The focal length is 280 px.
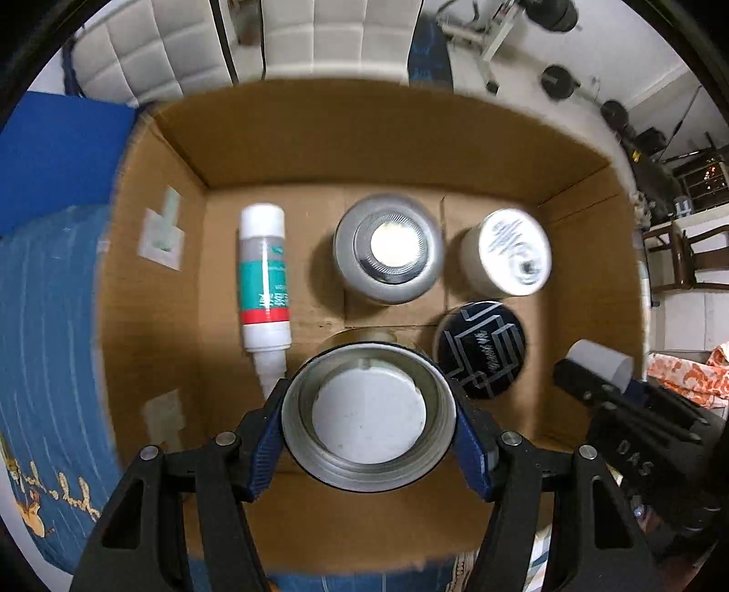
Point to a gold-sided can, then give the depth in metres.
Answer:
[369, 419], 0.093 metres

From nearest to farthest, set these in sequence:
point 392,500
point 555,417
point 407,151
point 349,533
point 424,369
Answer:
point 424,369 < point 349,533 < point 392,500 < point 407,151 < point 555,417

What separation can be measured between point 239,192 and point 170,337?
0.13 meters

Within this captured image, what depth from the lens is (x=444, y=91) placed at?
12.0 cm

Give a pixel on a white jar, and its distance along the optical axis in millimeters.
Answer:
(506, 257), 191 millimeters

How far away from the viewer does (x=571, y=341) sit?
21.0 cm

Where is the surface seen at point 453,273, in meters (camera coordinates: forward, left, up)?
(0.229, -0.074, 0.030)

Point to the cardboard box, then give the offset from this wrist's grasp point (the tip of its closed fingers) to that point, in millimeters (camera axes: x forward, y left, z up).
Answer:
(319, 137), offset (33, 32, 152)

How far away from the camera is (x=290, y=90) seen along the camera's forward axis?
0.385 ft

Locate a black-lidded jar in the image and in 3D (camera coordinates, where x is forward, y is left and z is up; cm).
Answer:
(481, 349), at (19.1, -8.4, -3.0)

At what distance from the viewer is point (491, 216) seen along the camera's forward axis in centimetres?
19.1

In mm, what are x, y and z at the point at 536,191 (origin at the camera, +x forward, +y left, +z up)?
(218, -164, 113)

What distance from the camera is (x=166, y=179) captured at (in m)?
0.13

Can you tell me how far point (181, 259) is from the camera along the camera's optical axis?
0.528 feet

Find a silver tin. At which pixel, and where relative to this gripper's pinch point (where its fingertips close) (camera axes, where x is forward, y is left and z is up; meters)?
[387,248], offset (0.039, -0.013, 0.072)

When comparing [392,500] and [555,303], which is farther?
[555,303]

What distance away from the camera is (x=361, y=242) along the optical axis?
0.551ft

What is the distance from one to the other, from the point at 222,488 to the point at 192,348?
156 mm

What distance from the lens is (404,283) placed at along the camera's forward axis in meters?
0.17

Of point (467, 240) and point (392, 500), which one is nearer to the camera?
point (392, 500)

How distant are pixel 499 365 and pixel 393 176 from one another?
0.17m

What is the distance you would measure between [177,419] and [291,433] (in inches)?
4.52
